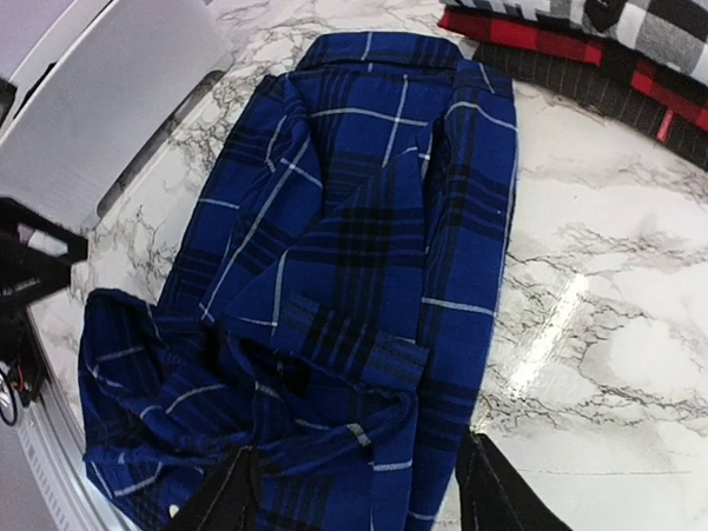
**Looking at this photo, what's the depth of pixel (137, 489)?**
0.232 m

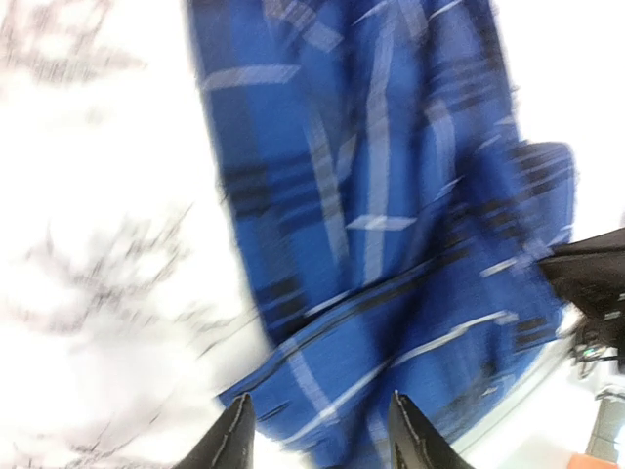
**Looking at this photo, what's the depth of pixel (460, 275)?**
0.163 m

